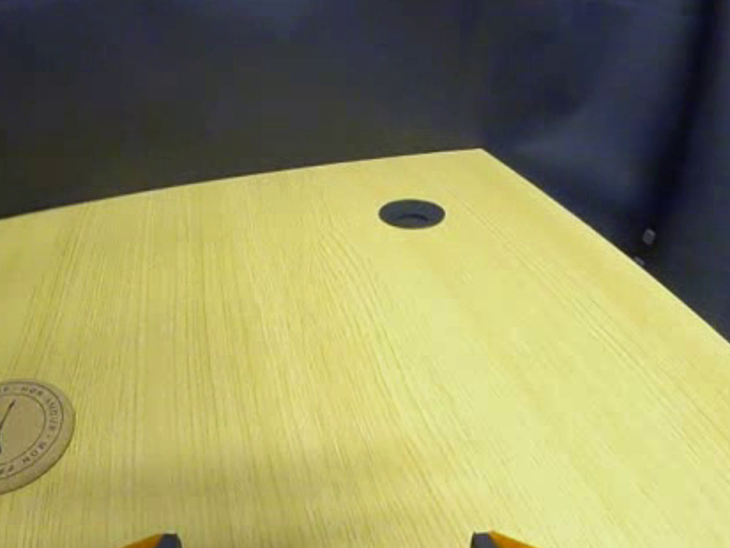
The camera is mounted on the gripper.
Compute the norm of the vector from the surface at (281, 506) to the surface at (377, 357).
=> ~119 mm.
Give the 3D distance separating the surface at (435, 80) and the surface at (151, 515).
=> ~494 mm.
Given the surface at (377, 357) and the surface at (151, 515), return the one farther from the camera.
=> The surface at (377, 357).
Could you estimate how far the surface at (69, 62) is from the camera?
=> ~409 mm.
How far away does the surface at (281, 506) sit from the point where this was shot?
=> ~230 mm.
